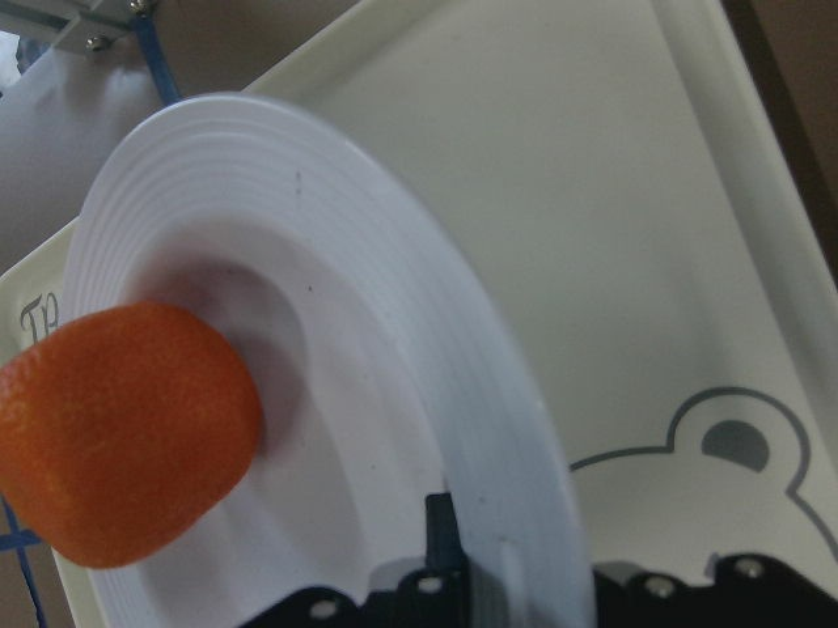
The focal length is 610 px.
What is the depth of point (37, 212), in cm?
35.2
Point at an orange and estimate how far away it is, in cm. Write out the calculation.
Position in the image: (132, 411)
Endpoints: (50, 335), (194, 520)
Apparent size = √((194 − 50)² + (520 − 335)²) = 234 px
Physical size ≈ 7.1 cm
Distance = focal length × physical size ÷ apparent size = 610 × 7.1 ÷ 234 = 18.5 cm
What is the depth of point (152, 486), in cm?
18.1
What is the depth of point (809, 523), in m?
0.164
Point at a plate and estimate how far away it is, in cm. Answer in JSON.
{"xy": [233, 209], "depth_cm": 15.6}
